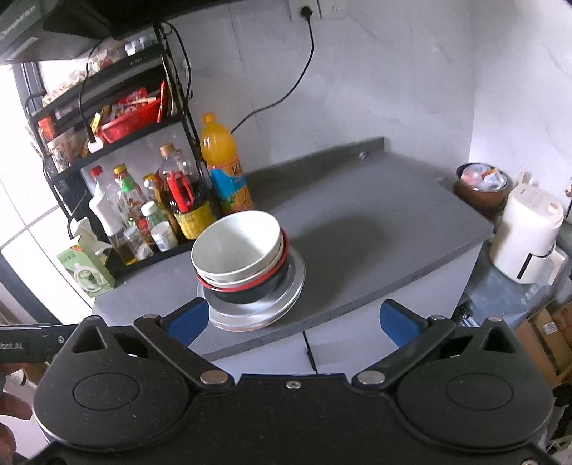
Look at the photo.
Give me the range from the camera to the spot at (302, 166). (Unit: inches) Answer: Roughly 32.3 in.
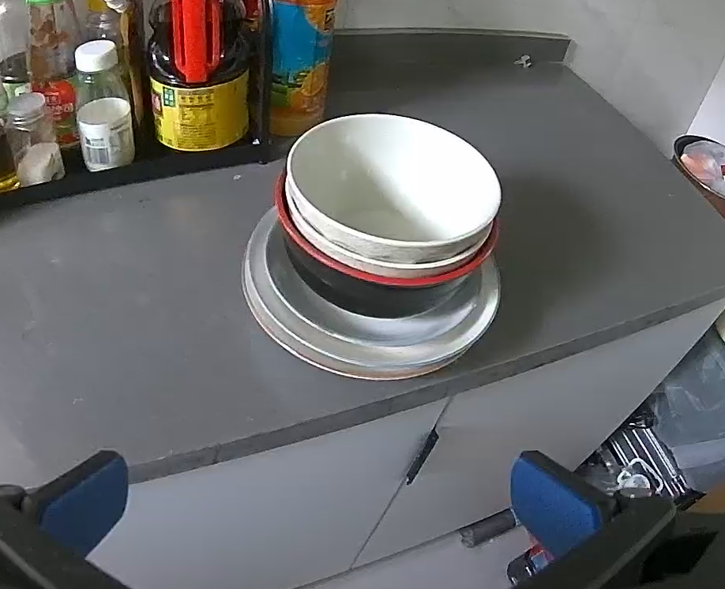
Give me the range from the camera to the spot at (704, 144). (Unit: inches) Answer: Roughly 43.2 in.
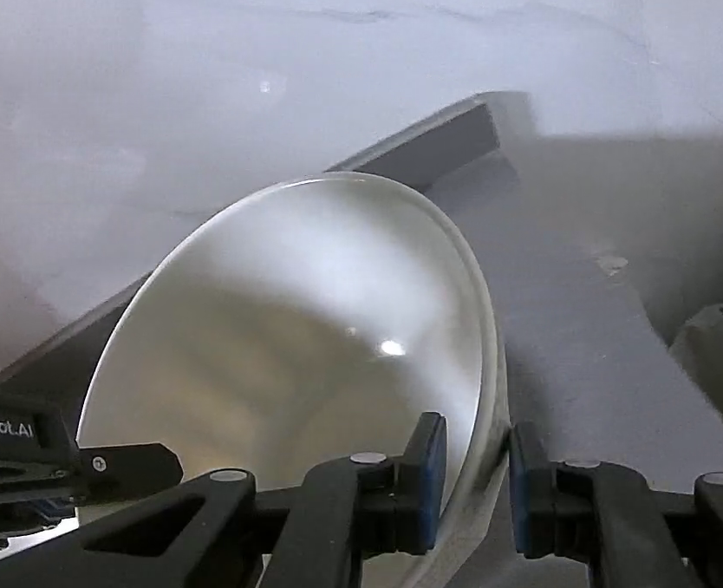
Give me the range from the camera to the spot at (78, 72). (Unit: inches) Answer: Roughly 16.2 in.
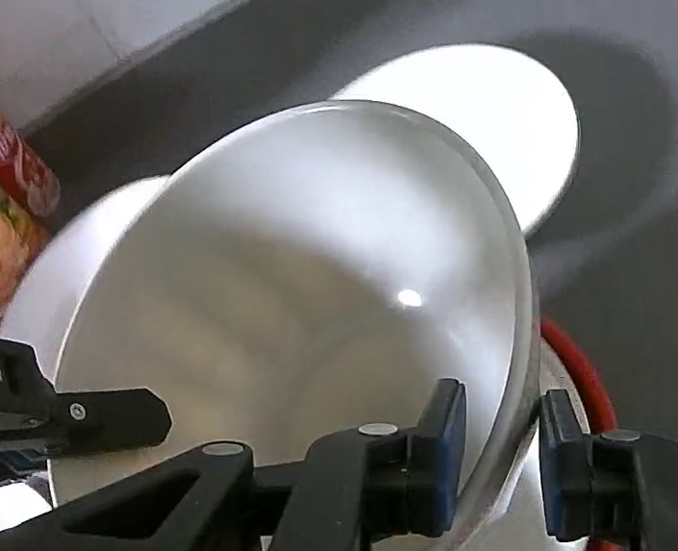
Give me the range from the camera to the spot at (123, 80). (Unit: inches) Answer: Roughly 22.2 in.
